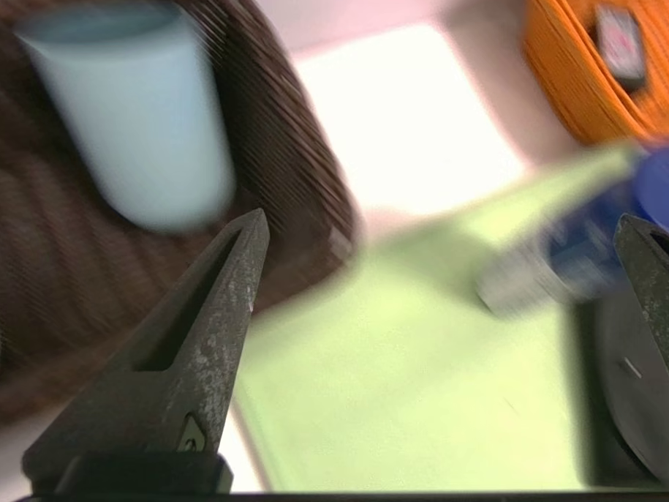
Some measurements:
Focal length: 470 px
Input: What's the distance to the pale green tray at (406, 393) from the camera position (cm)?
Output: 31.4
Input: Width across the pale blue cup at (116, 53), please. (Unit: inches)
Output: 3.2
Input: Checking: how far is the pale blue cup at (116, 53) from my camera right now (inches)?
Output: 8.8
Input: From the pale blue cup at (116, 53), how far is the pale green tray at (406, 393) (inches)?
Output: 10.0
